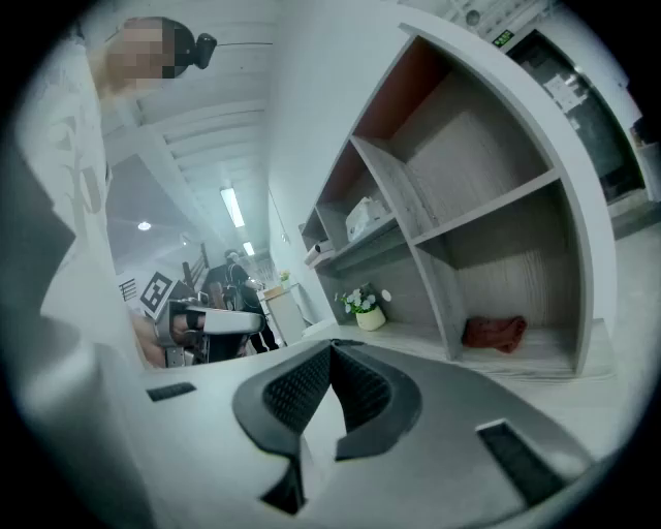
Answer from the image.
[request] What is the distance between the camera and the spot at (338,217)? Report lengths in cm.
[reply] It's roughly 60.1 centimetres from the lens.
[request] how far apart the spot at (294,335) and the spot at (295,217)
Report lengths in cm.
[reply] roughly 140.5 centimetres
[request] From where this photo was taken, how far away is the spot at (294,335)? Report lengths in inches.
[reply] Depth: 71.6 inches.
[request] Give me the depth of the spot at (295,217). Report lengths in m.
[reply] It's roughly 1.366 metres from the lens.
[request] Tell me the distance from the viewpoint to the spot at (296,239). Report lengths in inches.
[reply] The depth is 60.9 inches.
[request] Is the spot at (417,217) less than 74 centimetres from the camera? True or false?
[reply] true
